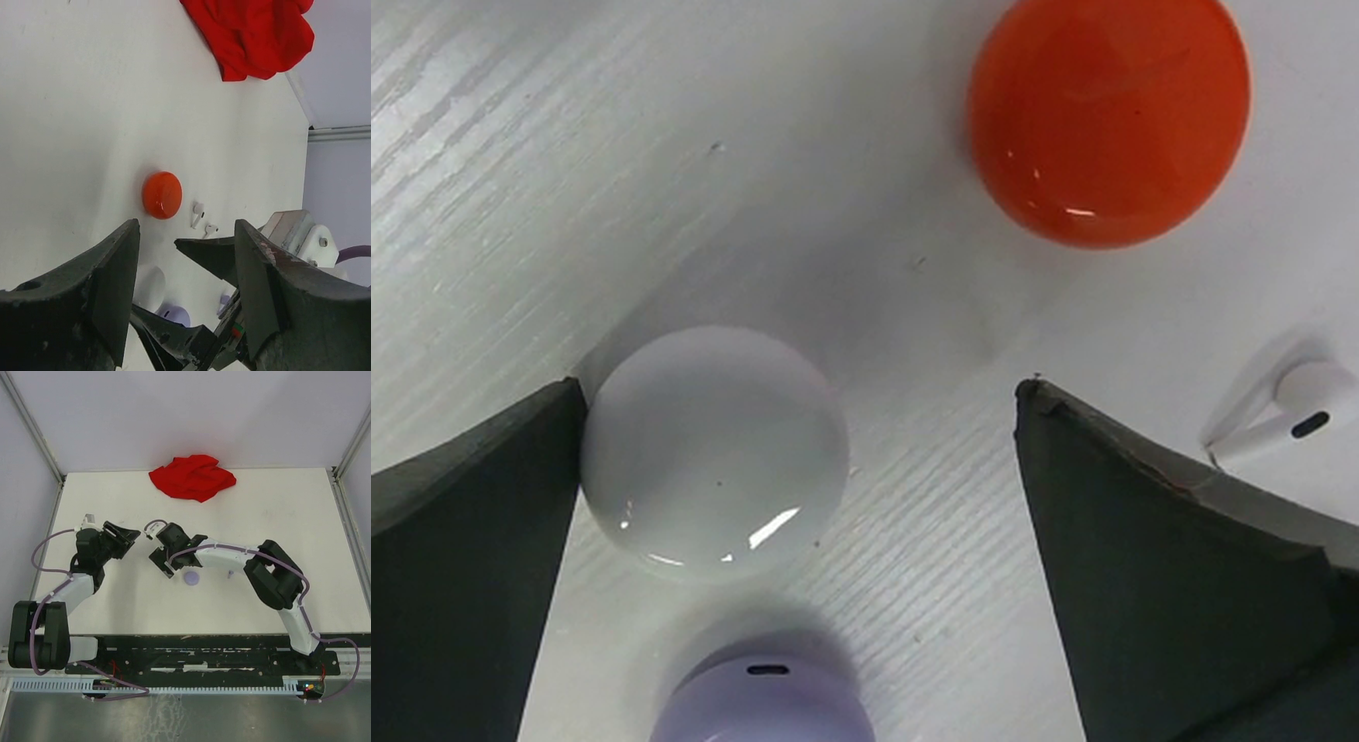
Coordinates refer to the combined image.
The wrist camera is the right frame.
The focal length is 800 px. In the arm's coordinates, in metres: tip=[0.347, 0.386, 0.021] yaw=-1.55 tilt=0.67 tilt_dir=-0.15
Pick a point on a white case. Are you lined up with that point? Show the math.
White case: pixel (714, 451)
Going straight down, the gripper lands at: (799, 396)
Offset right in the image ≈ -0.016 m
Offset up in the image ≈ -0.008 m
Image right, in the arm's axes = (cos(yaw), sin(yaw)) = (cos(-1.55), sin(-1.55)) = (0.021, -1.000)
Image up, in the arm's axes = (-sin(yaw), cos(yaw)) = (1.000, 0.021)
Move = offset right × image right + offset up × image up = -0.016 × (0.021, -1.000) + (-0.008) × (1.000, 0.021) = (-0.008, 0.016) m
New position = tip + move = (0.347, 0.386) + (-0.008, 0.016) = (0.339, 0.402) m
Distance to move = √((-0.008)² + 0.016²) = 0.018 m
Lined up (within 0.02 m)? 0.018 < 0.02, so yes
